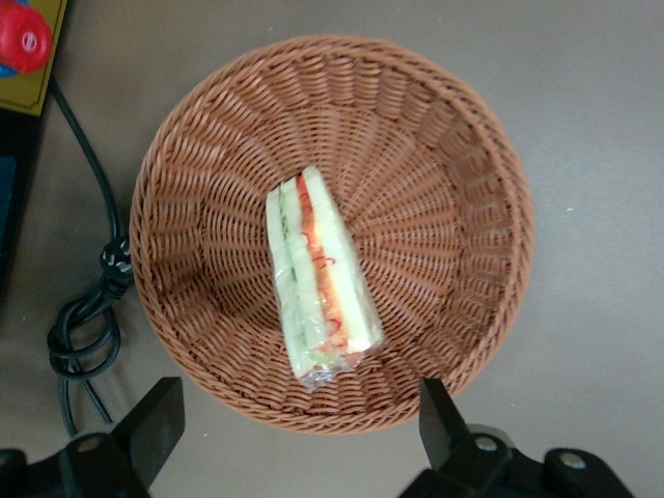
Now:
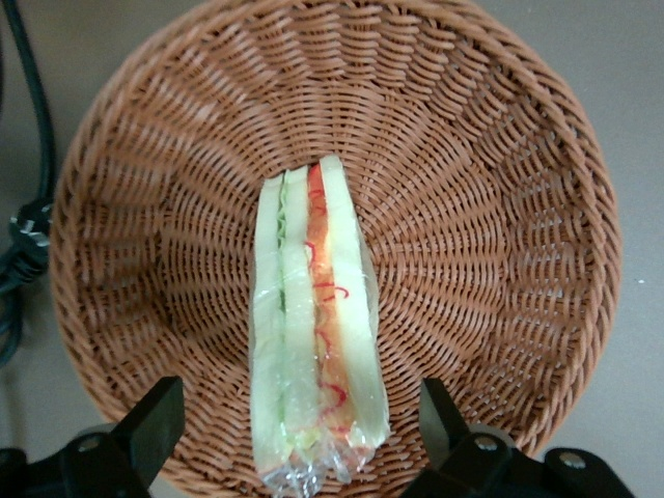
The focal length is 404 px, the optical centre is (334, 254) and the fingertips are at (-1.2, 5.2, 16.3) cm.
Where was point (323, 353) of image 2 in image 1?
[324, 301]
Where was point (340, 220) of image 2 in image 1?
[322, 213]
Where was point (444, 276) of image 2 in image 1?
[411, 236]
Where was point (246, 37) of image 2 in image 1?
[233, 97]
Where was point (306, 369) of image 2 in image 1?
[314, 313]
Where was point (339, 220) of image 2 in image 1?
[322, 213]
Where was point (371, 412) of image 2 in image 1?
[359, 331]
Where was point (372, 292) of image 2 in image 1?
[352, 257]
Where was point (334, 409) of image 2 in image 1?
[335, 332]
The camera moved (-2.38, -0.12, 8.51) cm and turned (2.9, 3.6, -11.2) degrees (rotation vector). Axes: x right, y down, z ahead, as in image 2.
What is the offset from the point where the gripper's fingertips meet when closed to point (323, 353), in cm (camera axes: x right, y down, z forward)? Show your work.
Same point in image 1: (324, 301)
Lens distortion: small
Without the rotation = (324, 301) rotated by (-2.9, -3.6, 11.2) degrees = (287, 317)
Shift in x = 287 - 323 = -36 px
Pixels from centre = 287 - 334 = -47 px
Depth = (focal length * move right - pixels from centre * move ahead) / shift = (404 * (-2.38) - (-47) * 8.51) / (-36) = (-961.52 - (-399.97)) / (-36) = -561.55 / (-36) = 15.6 cm
Right of the camera = (x - centre x) * depth / focal length = (323 - 334) * 15.6 / 404 = -0.4 cm
Down from the camera = (y - centre y) * depth / focal length = (353 - 254) * 15.6 / 404 = 3.8 cm
From the fingertips = (right, down, depth) - fingertips = (-0.4, 3.8, 15.6) - (-1.2, 5.2, 16.3) = (0.8, -1.4, -0.7) cm
Would closing now pinch that exact spot? maybe
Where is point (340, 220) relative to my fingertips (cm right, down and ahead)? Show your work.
Same point in image 1: (322, 213)
Lens distortion: small
Without the rotation = (322, 213) rotated by (-2.9, -3.6, 11.2) degrees = (303, 229)
Shift in x = 303 - 340 = -37 px
Pixels from centre = 303 - 334 = -31 px
Depth = (focal length * move right - pixels from centre * move ahead) / shift = (404 * (-2.38) - (-31) * 8.51) / (-37) = (-961.52 - (-263.81)) / (-37) = -697.71 / (-37) = 18.9 cm
Right of the camera = (x - centre x) * depth / focal length = (340 - 334) * 18.9 / 404 = 0.3 cm
Down from the camera = (y - centre y) * depth / focal length = (220 - 254) * 18.9 / 404 = -1.6 cm
From the fingertips = (right, down, depth) - fingertips = (0.3, -1.6, 18.9) - (-1.2, 5.2, 16.3) = (1.5, -6.8, 2.6) cm
Would closing now pinch that exact spot? no
